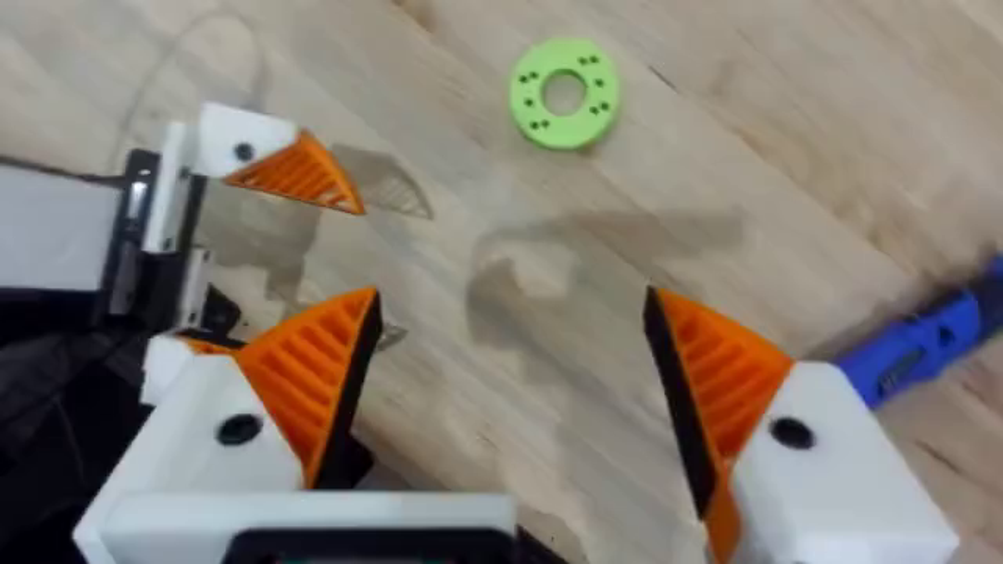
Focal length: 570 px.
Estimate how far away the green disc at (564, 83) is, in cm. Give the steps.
True size ~ 8.6 cm
Edge pixels: (564, 38), (564, 148)
Apparent size = 148 - 38 = 110 px
Distance from the camera = focal length * true size / apparent size = 570 * 8.6 / 110 = 44.6 cm
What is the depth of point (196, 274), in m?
0.355
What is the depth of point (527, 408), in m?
0.508
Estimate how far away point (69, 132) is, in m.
0.505
